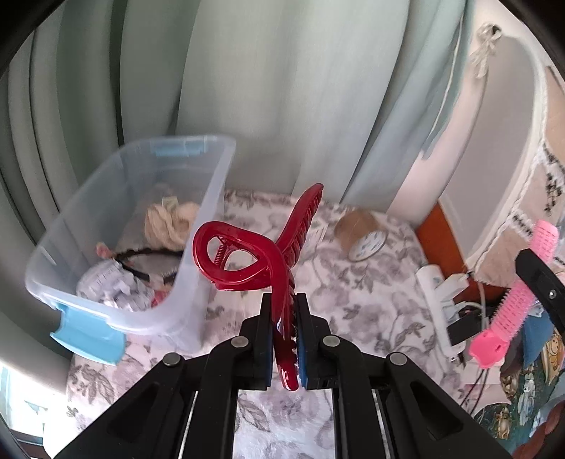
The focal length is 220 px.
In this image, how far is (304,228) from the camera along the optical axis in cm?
12.8

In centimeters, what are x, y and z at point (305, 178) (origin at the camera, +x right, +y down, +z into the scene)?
(4.5, -10.3, 42.9)

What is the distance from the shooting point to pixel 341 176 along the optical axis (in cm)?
41.6

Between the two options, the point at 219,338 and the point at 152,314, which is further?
the point at 219,338

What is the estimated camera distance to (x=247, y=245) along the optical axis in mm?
114

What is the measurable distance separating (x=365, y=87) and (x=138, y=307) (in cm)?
42.5

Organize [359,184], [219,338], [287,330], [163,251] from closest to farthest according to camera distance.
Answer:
[287,330], [219,338], [163,251], [359,184]

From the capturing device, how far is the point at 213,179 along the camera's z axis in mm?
231

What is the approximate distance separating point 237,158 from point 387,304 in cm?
38.1

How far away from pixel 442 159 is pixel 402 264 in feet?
0.85

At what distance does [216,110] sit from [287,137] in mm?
140

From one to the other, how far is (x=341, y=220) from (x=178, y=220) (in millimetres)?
276

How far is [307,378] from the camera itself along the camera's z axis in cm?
6.2

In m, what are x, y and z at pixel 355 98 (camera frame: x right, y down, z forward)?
(0.115, -0.209, 0.289)

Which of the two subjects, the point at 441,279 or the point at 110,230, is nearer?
the point at 110,230

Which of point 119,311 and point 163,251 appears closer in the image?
point 119,311

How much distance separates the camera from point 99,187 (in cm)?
23.5

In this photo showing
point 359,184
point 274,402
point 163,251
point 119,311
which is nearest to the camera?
point 119,311

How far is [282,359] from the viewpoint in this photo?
84 millimetres

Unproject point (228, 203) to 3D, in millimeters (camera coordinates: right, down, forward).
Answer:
(-114, -56, 454)

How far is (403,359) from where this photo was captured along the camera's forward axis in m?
0.06

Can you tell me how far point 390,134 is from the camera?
13.15 inches

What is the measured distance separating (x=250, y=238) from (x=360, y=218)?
0.925ft
